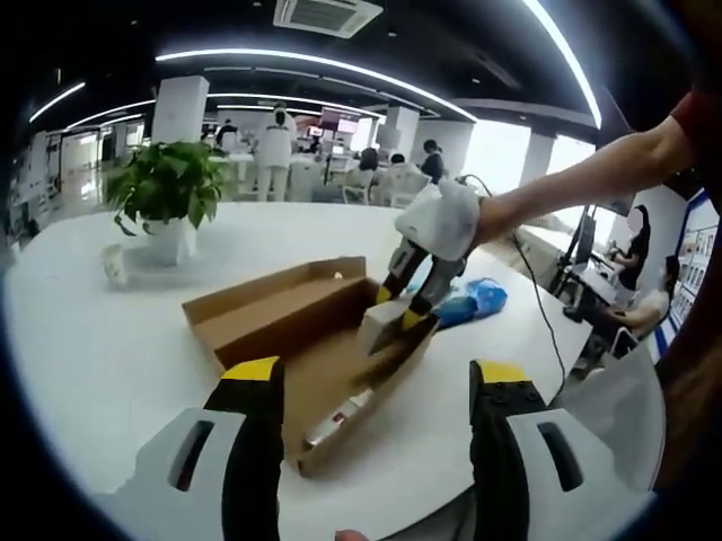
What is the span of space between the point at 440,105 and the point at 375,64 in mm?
2223

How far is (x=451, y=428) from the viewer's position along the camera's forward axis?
0.867 feet

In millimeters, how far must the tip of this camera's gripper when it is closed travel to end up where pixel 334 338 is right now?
283

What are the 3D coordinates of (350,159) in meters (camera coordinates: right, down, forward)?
(-0.305, -1.485, 3.252)

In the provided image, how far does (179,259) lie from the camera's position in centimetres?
45.3

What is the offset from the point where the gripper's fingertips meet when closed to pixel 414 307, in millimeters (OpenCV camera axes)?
(56, 5, 162)

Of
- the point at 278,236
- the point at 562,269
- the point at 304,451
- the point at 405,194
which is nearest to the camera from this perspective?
the point at 304,451

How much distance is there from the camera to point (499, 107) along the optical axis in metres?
3.82

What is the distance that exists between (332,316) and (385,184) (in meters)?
3.02

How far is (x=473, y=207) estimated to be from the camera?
205 mm

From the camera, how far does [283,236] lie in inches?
28.71

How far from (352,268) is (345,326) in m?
0.11

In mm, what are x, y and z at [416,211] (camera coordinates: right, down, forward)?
(43, -47, 220)

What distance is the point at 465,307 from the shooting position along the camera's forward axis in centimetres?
48.2

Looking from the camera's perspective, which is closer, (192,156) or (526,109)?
(192,156)

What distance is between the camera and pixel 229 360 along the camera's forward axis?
228 mm

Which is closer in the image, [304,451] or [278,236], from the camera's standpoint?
[304,451]

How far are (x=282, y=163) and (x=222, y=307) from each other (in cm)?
257.3

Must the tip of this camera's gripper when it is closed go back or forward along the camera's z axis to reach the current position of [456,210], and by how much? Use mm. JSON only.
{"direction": "forward", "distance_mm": 80}

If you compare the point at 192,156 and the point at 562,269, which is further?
the point at 562,269

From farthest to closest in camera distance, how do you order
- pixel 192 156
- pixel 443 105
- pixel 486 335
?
1. pixel 443 105
2. pixel 486 335
3. pixel 192 156

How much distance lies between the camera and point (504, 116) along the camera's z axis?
426.6 cm

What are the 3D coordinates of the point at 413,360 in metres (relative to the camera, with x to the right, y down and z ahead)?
(0.063, 0.147, 0.332)

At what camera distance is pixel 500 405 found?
6.7 cm

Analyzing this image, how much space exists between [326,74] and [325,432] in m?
5.90

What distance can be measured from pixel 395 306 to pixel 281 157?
8.837ft

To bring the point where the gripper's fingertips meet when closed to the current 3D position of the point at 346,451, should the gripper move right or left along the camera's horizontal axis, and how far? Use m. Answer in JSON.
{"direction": "left", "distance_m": 0.027}
